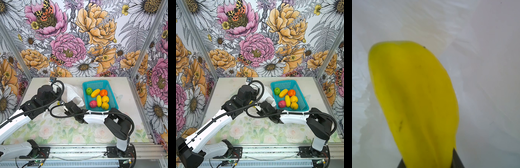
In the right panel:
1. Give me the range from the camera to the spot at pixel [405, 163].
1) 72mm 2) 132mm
1) 72mm
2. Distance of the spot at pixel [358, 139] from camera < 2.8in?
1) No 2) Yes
1) No
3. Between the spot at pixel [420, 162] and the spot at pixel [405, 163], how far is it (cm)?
0.8cm
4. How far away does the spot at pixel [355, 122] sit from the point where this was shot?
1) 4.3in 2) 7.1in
2) 7.1in
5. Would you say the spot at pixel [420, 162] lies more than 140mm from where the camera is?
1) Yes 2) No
2) No
